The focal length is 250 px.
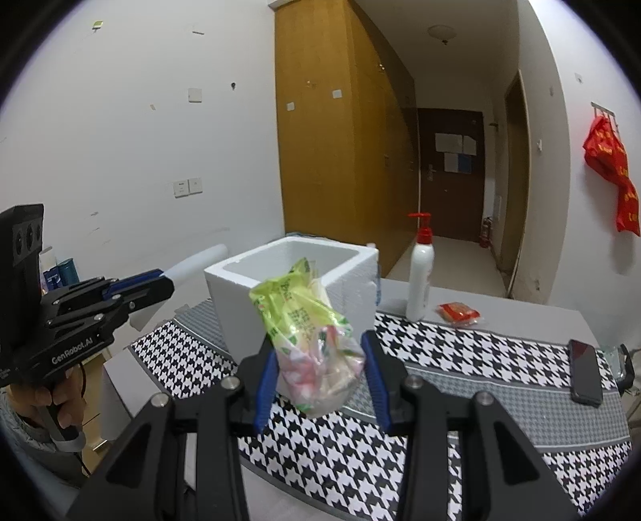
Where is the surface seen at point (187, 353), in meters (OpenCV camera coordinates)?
(-0.240, 0.146, 0.379)

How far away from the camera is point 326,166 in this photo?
1.486 metres

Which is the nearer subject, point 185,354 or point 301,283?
point 301,283

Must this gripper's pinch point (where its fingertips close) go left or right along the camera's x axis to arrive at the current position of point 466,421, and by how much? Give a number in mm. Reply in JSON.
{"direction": "right", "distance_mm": 47}

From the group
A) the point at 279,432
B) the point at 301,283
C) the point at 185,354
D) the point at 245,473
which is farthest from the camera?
the point at 185,354

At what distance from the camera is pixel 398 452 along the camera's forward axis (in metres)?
0.208

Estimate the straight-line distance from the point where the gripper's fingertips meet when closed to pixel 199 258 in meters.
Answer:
0.127

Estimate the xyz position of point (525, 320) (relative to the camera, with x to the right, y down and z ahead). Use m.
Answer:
(0.435, 0.102, 0.379)

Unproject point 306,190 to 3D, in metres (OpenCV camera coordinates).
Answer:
(-0.102, -0.567, 1.633)

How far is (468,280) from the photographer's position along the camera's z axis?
2.185 metres

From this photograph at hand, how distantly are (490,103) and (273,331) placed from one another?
421.2 centimetres

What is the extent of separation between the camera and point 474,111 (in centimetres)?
251.6

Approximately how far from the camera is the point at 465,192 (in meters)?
3.116

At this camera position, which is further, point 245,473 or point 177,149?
point 177,149

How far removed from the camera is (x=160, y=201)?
0.971 m

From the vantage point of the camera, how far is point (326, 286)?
240mm

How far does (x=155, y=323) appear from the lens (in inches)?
41.07

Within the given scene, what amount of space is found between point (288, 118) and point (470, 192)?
9.729 feet

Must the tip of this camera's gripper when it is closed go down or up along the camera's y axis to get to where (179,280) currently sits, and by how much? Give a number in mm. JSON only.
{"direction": "up", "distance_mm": 30}

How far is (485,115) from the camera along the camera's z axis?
244.2 cm

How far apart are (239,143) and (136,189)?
703mm

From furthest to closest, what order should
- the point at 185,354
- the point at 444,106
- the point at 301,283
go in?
1. the point at 444,106
2. the point at 185,354
3. the point at 301,283

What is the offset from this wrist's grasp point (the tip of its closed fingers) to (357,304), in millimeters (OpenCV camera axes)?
(45, 4, 180)

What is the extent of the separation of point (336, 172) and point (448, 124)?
2779 mm

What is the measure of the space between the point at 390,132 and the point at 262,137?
3.896 feet

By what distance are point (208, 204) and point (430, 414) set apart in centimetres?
140.2

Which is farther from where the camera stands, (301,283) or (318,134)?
(318,134)
